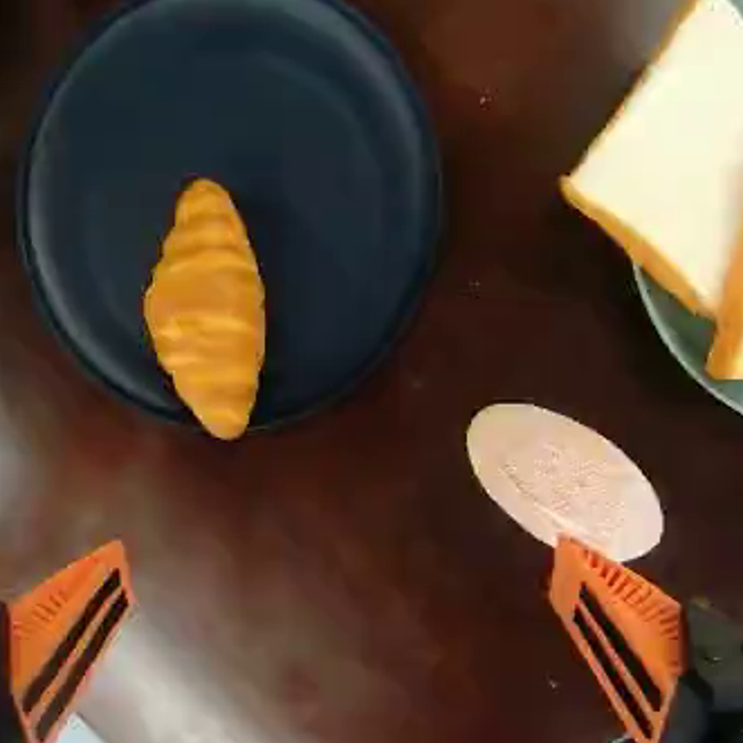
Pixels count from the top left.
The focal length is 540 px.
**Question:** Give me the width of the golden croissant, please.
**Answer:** 6.5 centimetres

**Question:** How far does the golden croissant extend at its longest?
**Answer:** 14.0 centimetres

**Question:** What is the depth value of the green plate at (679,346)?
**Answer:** 28.6 centimetres

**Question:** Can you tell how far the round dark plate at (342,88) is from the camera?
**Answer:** 30.5 centimetres

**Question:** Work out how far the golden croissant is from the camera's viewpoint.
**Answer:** 28.6 centimetres

